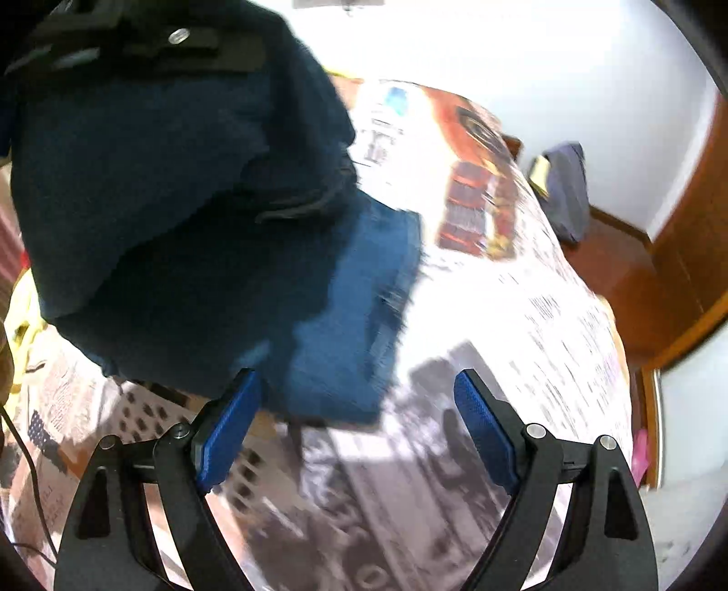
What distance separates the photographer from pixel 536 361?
0.172 m

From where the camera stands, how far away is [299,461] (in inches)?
5.36

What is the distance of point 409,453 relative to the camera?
0.475ft

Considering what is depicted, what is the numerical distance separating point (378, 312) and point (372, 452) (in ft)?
0.275

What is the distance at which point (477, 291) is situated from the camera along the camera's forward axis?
21.2 centimetres

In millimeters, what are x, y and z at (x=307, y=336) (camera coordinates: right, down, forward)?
(-25, 19, 149)

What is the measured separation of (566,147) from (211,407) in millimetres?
1472

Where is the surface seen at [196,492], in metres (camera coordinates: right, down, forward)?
(-0.038, 0.046, 0.048)

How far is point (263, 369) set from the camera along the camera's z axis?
13.9 cm

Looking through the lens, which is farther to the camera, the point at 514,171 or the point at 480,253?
the point at 514,171

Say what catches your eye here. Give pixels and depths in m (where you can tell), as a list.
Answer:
- printed bedspread [500,363]: 0.174 m
- jeans [181,204]

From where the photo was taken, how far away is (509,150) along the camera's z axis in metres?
0.554

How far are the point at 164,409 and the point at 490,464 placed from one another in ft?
0.578

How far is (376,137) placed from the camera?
348 mm

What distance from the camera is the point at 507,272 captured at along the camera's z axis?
244 mm

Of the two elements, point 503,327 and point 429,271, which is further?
point 429,271

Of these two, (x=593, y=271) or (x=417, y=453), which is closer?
(x=417, y=453)

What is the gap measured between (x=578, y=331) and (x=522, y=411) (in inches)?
4.44
